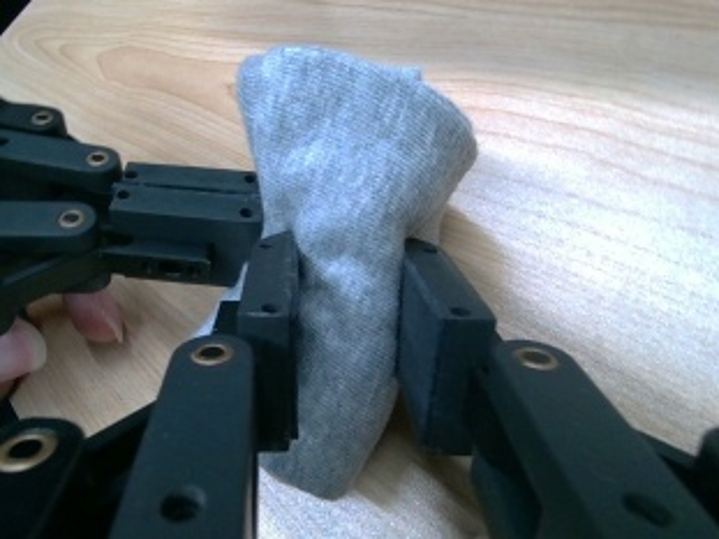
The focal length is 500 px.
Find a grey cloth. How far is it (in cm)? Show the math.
Location: (361, 142)
Endpoints: (353, 57), (377, 438)
Span in the image = √((377 − 353)² + (438 − 57)²) = 382 px
Real span ≈ 6.4 cm
Distance from the camera = focal length × real span ÷ span in the image = 500 × 6.4 ÷ 382 = 8.4 cm
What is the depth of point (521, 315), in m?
0.103
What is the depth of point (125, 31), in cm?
27.8
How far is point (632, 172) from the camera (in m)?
0.105
